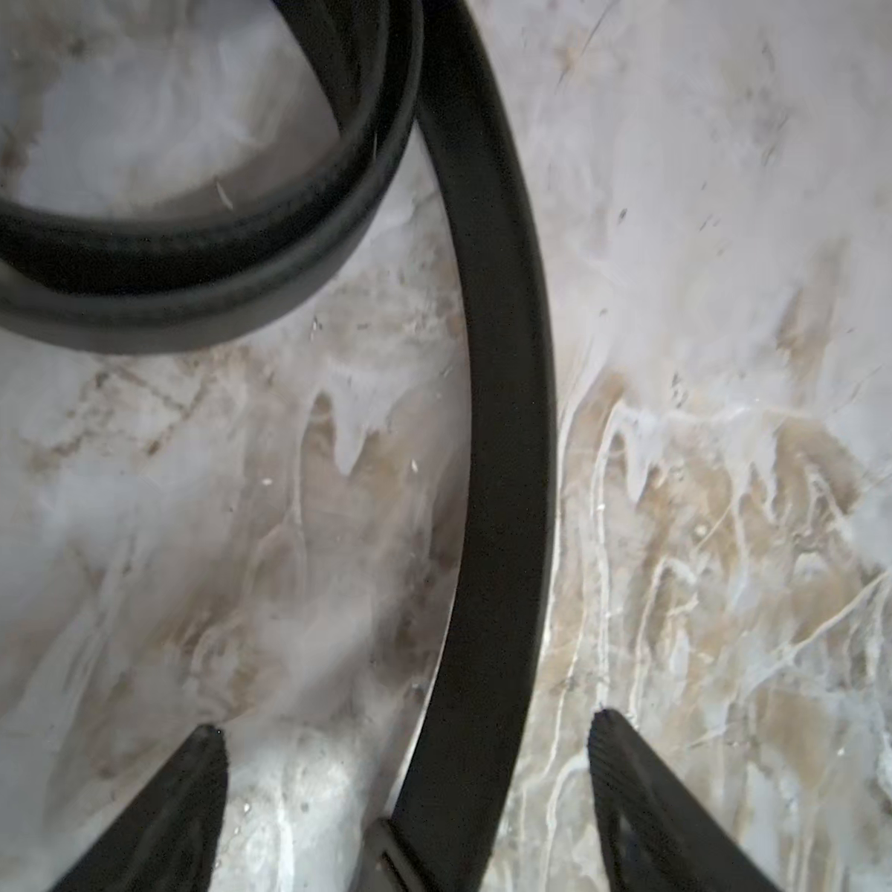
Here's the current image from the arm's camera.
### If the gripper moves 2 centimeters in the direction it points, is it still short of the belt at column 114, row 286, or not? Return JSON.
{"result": true}

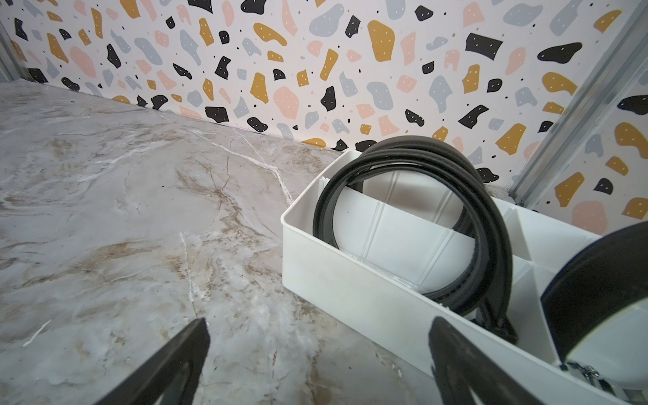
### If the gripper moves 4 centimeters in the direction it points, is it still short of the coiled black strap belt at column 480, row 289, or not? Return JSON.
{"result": true}

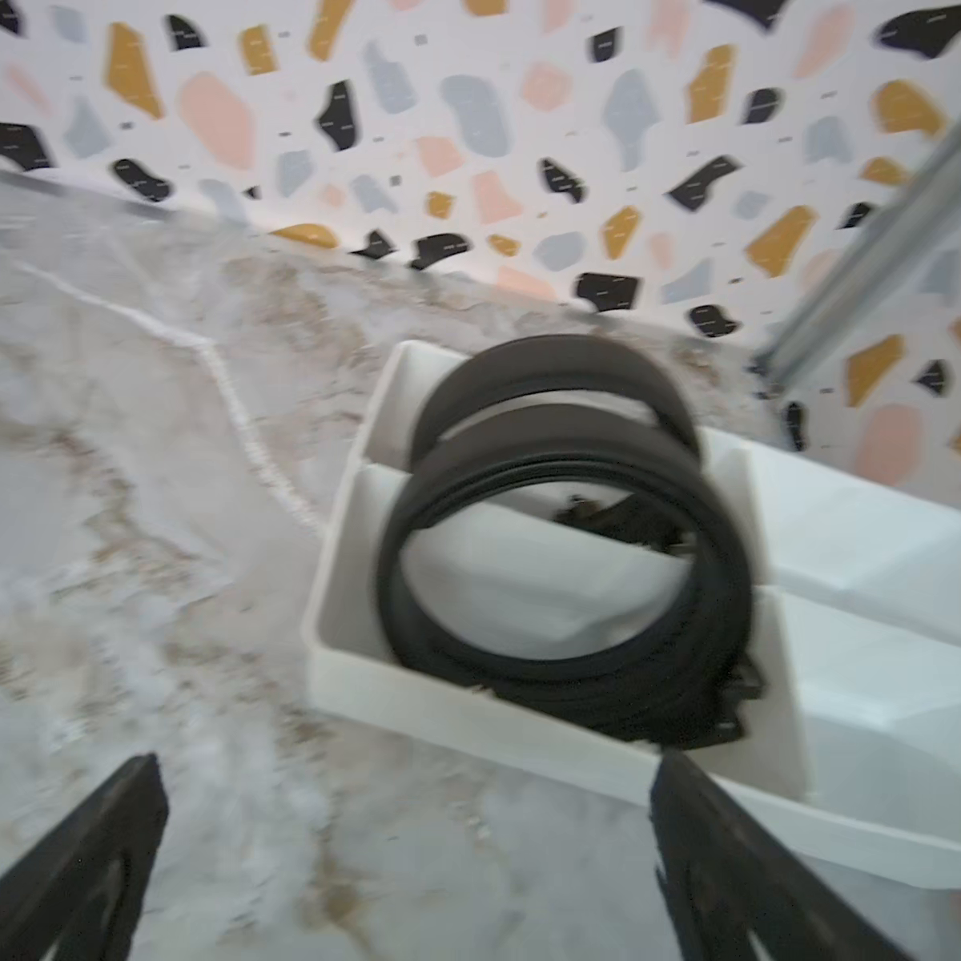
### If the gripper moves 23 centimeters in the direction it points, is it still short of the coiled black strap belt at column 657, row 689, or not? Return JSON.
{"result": false}

